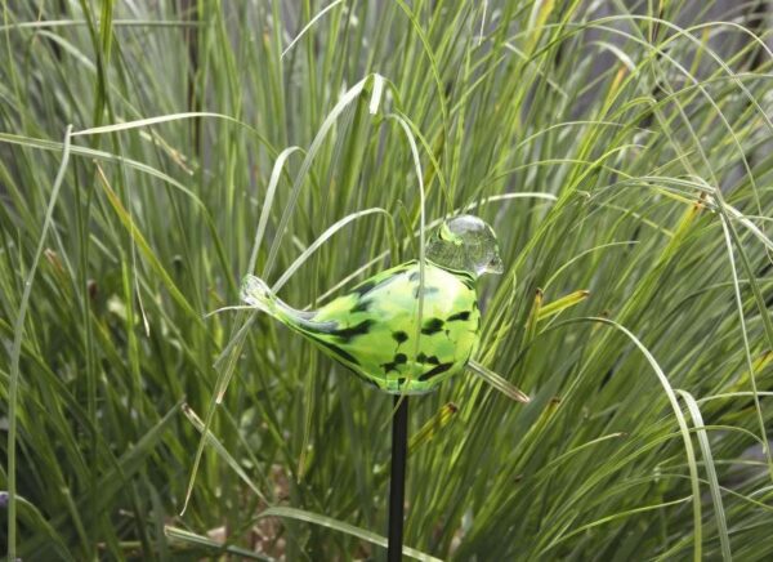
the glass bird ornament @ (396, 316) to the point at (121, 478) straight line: 0.31 meters.
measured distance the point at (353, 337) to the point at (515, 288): 0.25 meters.
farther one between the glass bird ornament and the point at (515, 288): The point at (515, 288).
